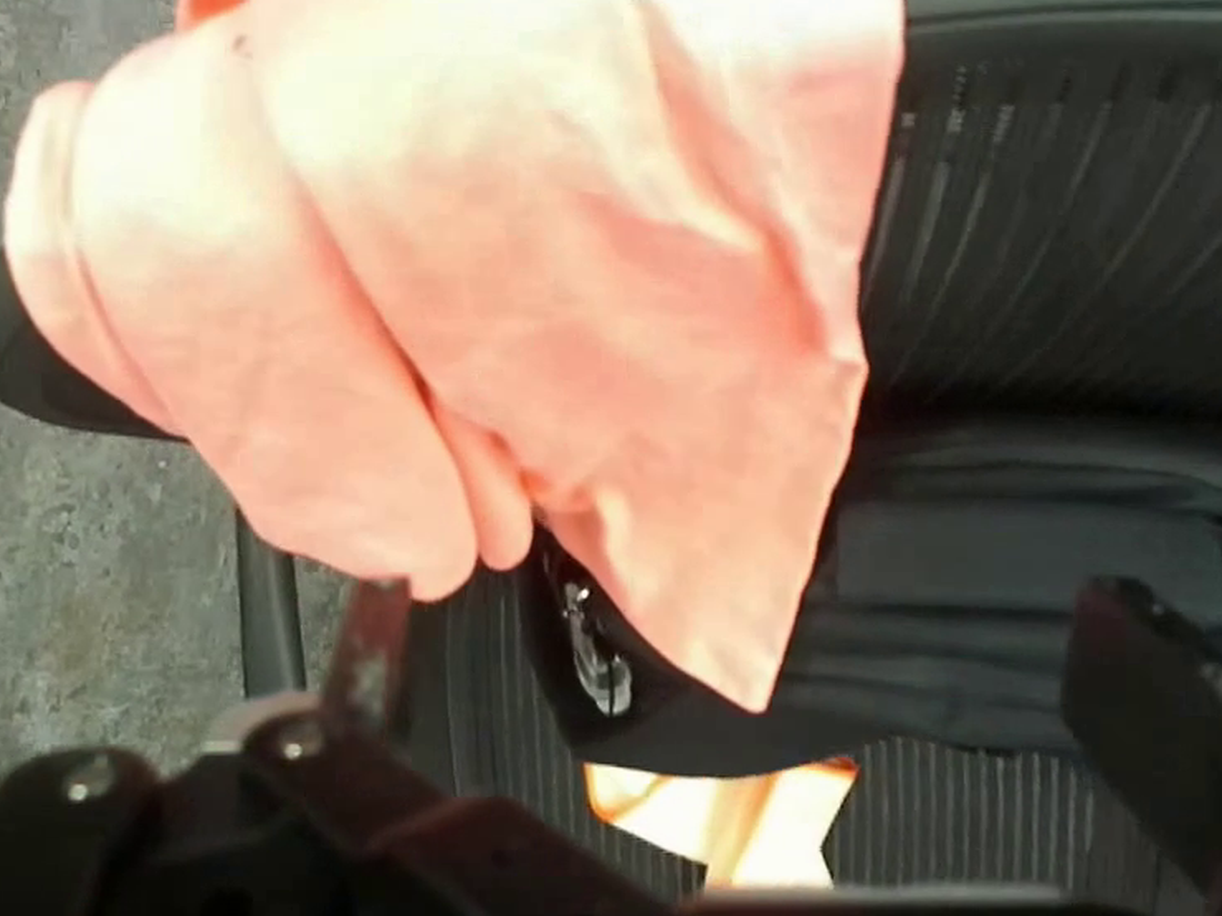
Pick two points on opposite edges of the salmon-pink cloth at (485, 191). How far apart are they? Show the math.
Real size ≈ 18.2 cm
Edges: (110, 72), (855, 310)
Size in pixels = √((855 - 110)² + (310 - 72)²) = 782 px
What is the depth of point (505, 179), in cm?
24.0
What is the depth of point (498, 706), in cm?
81.5
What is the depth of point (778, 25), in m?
0.228
